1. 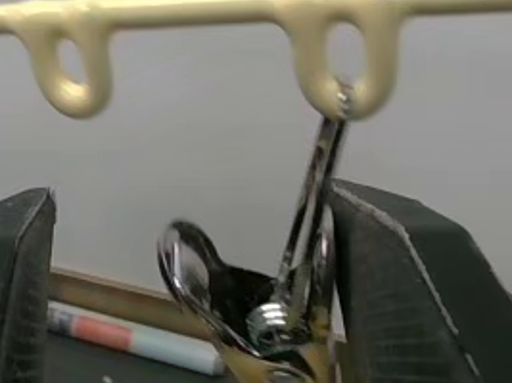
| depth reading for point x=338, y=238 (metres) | 0.106 |
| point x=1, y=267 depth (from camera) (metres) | 0.076 |
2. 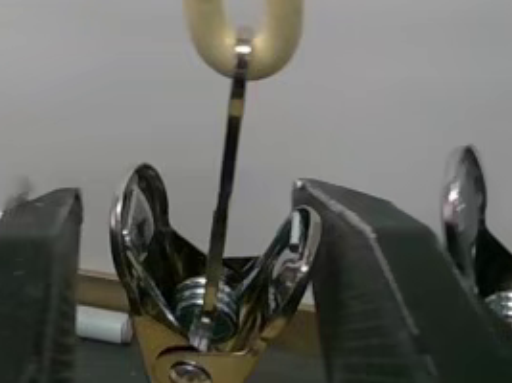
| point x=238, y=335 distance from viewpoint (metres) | 0.114 |
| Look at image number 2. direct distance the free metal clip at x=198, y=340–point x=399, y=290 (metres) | 0.044 |
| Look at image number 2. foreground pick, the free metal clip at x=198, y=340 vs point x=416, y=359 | point x=416, y=359 |
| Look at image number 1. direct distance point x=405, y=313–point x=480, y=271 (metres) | 0.009 |
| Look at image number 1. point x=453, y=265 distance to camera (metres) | 0.080 |
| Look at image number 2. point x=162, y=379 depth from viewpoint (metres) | 0.121 |
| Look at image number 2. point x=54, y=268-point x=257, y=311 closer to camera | point x=54, y=268 |
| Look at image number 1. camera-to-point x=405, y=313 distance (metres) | 0.082 |
